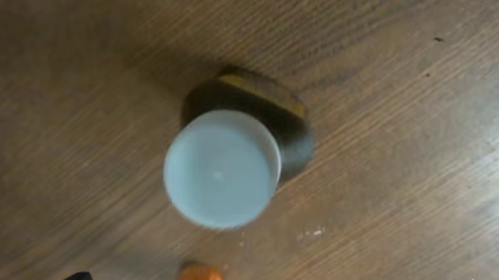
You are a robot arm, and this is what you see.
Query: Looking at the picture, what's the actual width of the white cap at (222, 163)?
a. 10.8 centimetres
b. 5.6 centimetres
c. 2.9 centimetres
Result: c.
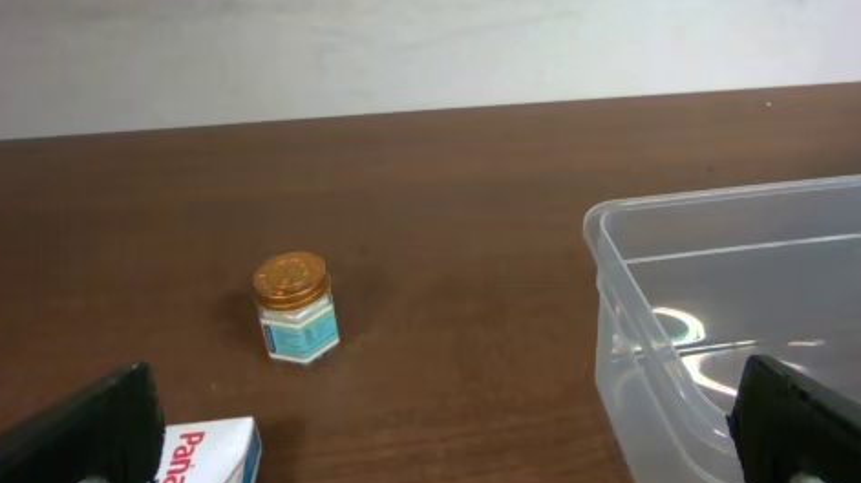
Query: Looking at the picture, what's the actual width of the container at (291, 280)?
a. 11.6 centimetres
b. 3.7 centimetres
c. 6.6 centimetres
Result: b.
